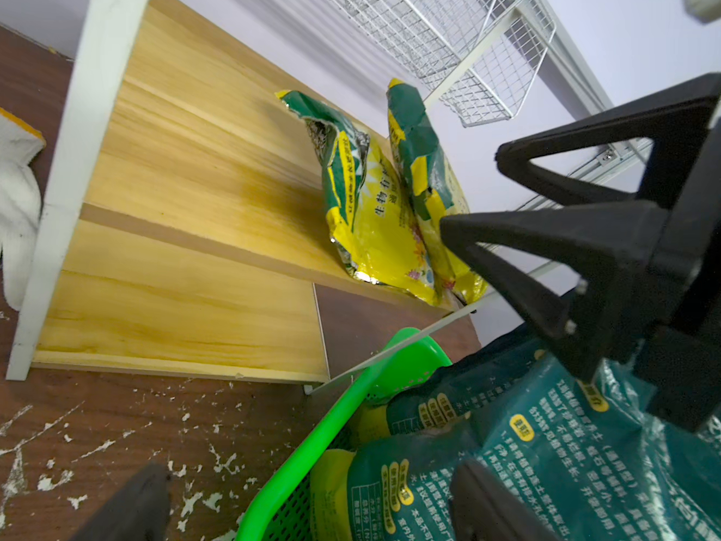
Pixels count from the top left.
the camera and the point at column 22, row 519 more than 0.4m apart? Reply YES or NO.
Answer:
NO
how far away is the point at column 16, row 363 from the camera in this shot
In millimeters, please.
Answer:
214mm
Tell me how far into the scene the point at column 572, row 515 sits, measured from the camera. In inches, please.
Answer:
9.0in
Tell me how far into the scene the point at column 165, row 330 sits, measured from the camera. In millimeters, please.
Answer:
304mm
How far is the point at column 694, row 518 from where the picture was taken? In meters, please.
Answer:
0.229m
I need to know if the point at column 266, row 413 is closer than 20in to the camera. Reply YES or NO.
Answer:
YES
